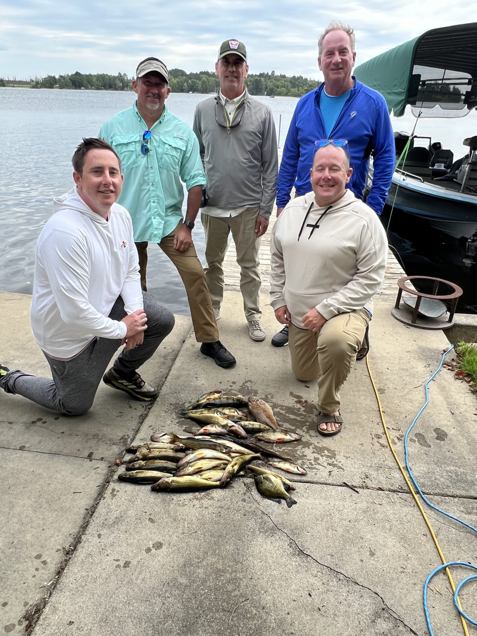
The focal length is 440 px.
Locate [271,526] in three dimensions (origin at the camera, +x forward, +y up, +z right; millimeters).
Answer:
(2256, -1073, 168)

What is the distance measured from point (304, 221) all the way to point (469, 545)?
2.16 metres

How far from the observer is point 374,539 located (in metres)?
2.21

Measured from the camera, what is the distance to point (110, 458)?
8.73 feet

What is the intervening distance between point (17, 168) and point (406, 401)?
17703mm

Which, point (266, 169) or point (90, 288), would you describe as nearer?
point (90, 288)

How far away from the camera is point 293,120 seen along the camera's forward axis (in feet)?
12.4

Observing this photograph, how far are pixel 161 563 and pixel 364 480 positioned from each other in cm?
125

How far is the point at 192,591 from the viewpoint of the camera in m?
1.91

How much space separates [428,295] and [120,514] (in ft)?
11.9

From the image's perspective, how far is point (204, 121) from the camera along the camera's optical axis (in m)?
3.84

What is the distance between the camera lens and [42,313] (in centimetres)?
270

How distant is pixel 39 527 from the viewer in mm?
2182

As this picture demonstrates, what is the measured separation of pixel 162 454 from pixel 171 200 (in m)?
2.04

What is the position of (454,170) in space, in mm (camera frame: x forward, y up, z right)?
(11078, 3726, 5468)

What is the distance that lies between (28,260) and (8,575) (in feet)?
25.6

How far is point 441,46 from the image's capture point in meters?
7.95

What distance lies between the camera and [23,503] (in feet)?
7.57

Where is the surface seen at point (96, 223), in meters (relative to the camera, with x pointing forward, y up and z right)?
(2.69, 0.58, -0.87)

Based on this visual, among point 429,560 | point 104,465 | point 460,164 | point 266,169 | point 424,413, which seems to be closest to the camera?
point 429,560

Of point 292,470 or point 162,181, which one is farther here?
point 162,181

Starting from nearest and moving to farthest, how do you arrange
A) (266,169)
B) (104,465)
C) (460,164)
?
1. (104,465)
2. (266,169)
3. (460,164)
